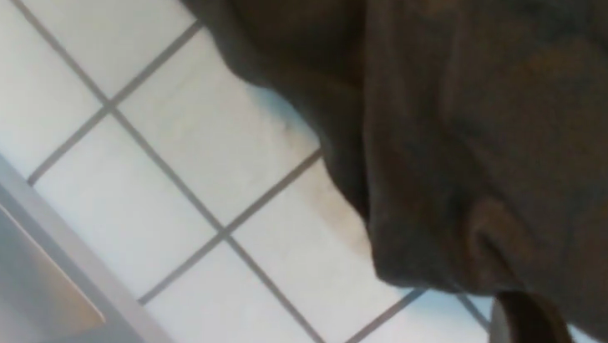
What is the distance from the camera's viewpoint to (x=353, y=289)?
0.218 metres

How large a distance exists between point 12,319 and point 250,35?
24.9cm

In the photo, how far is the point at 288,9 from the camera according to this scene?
0.197 m

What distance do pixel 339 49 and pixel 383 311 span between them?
76mm

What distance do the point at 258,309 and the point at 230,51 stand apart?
0.249 feet

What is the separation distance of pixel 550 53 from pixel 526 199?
0.117ft

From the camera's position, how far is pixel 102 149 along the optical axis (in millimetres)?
217

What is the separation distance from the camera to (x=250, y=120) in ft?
0.689

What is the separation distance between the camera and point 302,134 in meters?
0.209

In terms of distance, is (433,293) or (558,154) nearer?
(558,154)

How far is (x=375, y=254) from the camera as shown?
0.655ft

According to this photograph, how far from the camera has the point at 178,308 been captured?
0.225m

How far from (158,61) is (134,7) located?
0.016m

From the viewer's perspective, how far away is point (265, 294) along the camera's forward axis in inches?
8.71

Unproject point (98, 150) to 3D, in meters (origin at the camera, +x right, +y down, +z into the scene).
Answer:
(-0.058, -0.006, 0.217)

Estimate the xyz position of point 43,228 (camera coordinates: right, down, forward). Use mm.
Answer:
(-145, 32, 430)

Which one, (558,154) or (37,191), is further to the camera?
(37,191)

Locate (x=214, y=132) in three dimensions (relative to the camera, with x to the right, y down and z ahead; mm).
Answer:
(-25, -11, 212)

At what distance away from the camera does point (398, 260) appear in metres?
0.198

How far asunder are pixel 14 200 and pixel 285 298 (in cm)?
25.9

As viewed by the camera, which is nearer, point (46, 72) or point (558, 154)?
point (558, 154)
